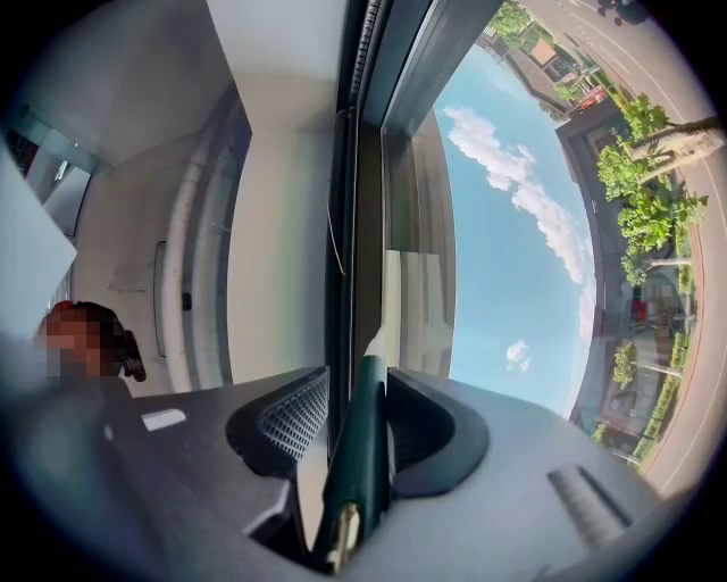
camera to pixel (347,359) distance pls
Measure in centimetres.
about 25.7 cm
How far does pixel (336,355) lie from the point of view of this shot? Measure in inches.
about 10.7 in
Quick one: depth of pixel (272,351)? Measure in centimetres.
about 35.2 cm
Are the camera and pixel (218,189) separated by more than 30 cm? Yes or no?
yes
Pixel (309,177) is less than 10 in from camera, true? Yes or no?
no
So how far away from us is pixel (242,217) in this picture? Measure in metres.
about 0.344 m
